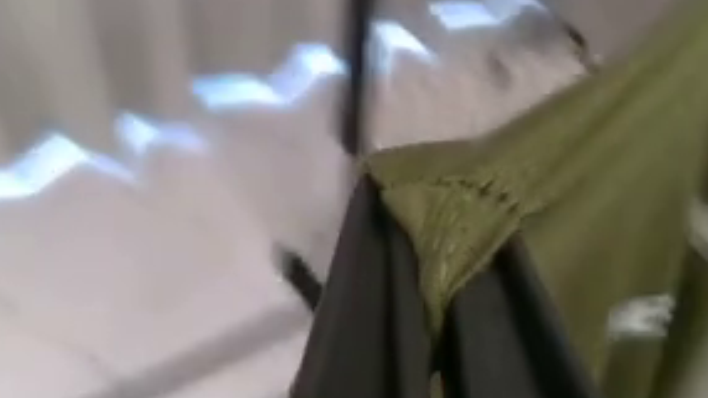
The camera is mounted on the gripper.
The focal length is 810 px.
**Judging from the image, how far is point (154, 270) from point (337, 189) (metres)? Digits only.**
0.386

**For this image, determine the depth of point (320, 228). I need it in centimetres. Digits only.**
151.2

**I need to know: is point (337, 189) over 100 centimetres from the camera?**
yes

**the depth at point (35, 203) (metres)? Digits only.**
1.511

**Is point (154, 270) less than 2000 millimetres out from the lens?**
yes

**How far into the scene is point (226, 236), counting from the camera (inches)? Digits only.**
58.6

